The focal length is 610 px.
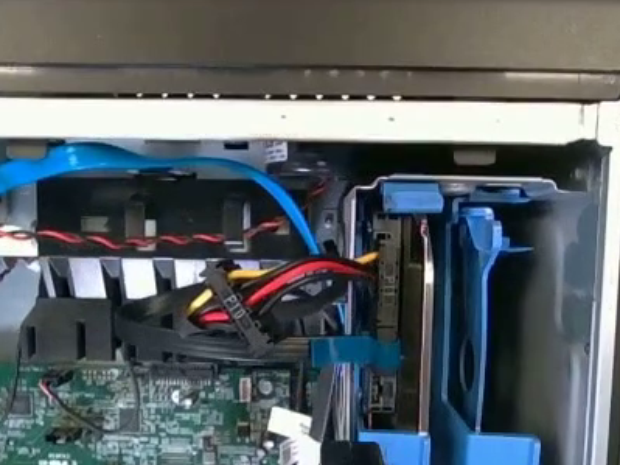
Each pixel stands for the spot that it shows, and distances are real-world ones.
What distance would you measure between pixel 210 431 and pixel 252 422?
0.023 m

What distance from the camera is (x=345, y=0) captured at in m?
0.164

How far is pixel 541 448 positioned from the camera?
0.654 feet

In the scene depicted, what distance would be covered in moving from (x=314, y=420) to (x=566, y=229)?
12.8 cm

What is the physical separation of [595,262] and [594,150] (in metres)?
0.031

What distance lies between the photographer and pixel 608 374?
0.550 ft

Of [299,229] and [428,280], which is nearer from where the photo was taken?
[428,280]

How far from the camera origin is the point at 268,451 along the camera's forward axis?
1.037ft

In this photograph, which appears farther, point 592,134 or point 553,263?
point 553,263

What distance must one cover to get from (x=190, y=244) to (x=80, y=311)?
5.5 cm

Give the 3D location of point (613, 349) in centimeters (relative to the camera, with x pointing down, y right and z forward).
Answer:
(3.2, 8.4, 16.8)

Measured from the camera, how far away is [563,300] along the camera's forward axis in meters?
0.196

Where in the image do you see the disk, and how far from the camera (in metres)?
(406, 307), 0.184 metres

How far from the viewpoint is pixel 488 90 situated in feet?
0.541

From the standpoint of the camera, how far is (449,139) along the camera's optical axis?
0.165 meters

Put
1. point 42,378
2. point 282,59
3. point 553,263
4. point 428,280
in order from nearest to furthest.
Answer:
1. point 282,59
2. point 428,280
3. point 553,263
4. point 42,378

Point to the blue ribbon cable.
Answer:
[118, 167]

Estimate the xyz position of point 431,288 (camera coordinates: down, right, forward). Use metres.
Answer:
(0.017, 0.037, 0.187)

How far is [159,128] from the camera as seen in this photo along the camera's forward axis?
16.5cm
